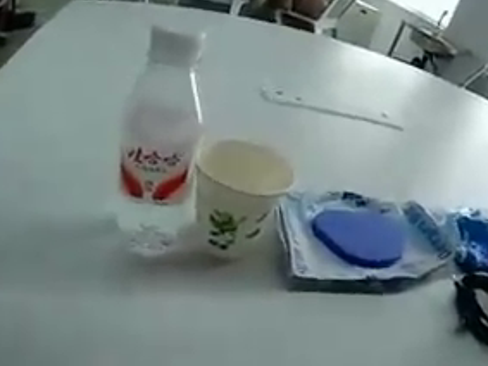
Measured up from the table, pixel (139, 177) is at 8.0 centimeters.
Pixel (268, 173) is 6.6 centimeters above the table.
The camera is 22.9 centimeters above the table.
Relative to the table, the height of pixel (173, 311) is 0.0 centimeters.
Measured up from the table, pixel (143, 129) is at 11.4 centimeters.
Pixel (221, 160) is 6.8 centimeters above the table.
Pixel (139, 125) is 11.6 centimeters above the table.
